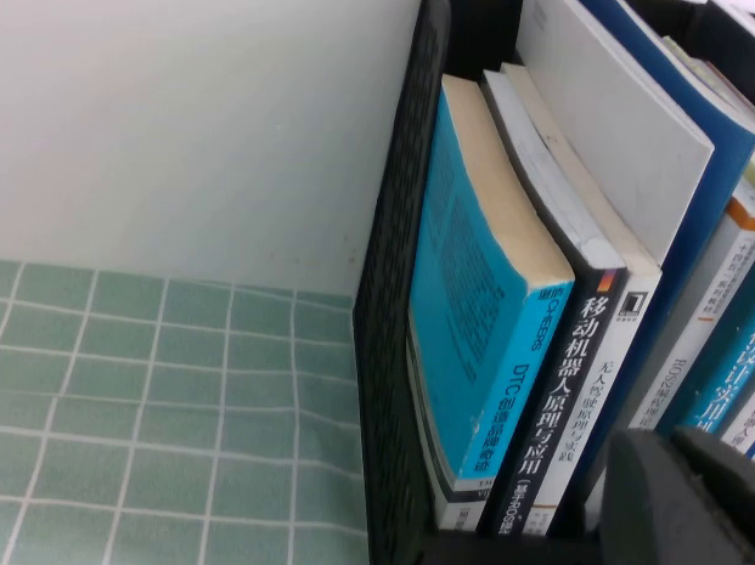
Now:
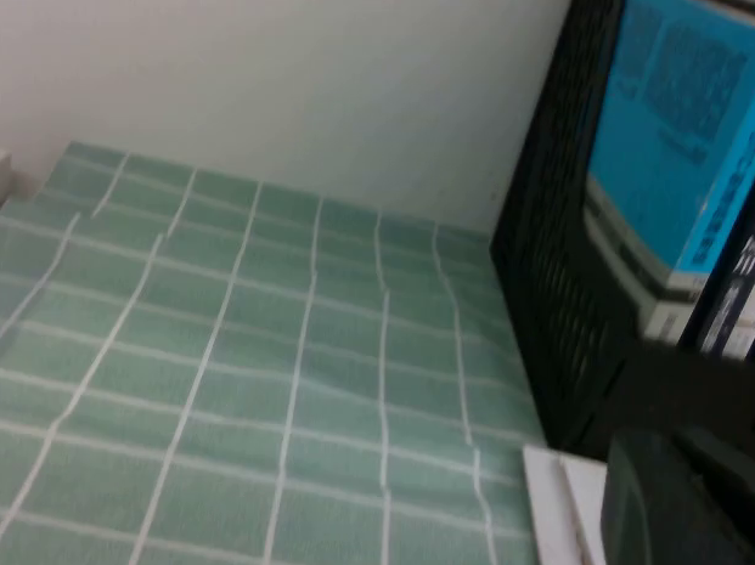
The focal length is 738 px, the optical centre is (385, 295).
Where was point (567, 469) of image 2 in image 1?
out of view
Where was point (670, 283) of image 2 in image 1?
[456, 488]
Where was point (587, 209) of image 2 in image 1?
[408, 344]
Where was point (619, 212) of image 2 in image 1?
[424, 376]
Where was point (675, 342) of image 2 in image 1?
[472, 529]
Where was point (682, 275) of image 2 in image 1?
[467, 481]
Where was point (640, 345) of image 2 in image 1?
[436, 537]
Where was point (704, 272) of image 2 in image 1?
[489, 475]
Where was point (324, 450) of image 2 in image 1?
out of view
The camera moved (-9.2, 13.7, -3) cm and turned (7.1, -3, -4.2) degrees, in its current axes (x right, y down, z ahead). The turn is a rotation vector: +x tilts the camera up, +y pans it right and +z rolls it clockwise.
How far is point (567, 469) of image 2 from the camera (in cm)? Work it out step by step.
In image 1: out of view, so can't triangulate
Depth: about 39.8 cm
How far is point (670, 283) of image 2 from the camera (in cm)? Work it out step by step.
In image 1: (456, 488)
Lens distortion: small
Without the rotation = (456, 488) rotated by (-7.1, 3, 4.2) degrees = (481, 597)
Disparity in y = 597 - 283 = 314 px
Pixels from centre = 597 - 295 = 302 px
Depth = (focal length * move down - pixels from centre * move ahead) / disparity = (738 * 13.7 - 302 * (-3)) / 314 = (10110.6 - (-906)) / 314 = 11016.6 / 314 = 35.1 cm
